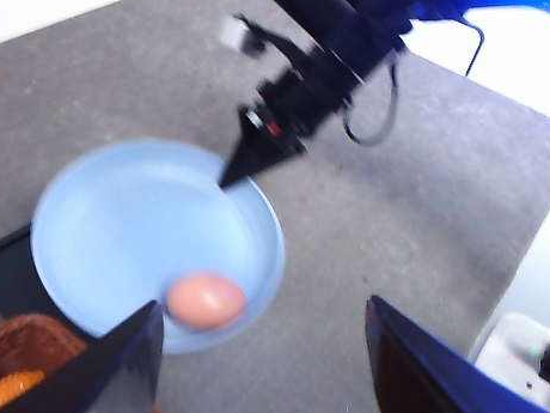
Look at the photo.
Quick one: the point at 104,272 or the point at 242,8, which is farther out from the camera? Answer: point at 242,8
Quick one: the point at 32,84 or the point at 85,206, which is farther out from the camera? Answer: point at 32,84
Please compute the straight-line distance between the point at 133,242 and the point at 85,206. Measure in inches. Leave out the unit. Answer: 2.1
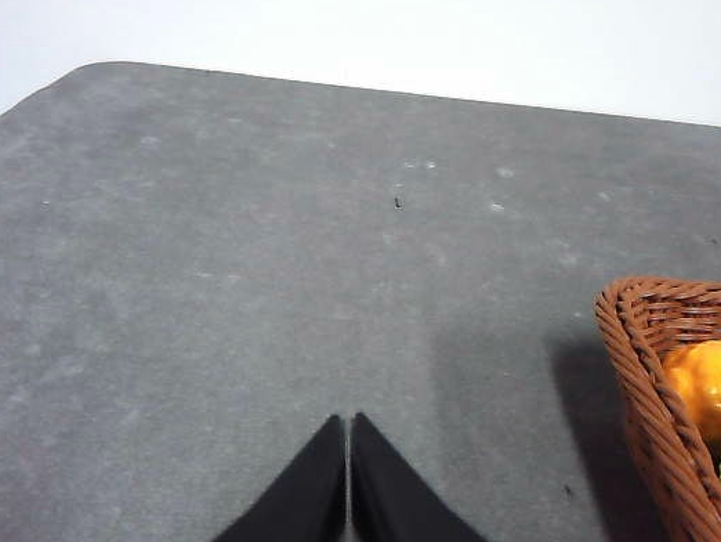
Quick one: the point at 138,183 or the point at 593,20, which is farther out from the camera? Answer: point at 593,20
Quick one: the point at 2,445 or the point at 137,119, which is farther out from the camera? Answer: point at 137,119
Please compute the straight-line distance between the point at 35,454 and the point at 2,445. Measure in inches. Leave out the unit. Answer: 0.6
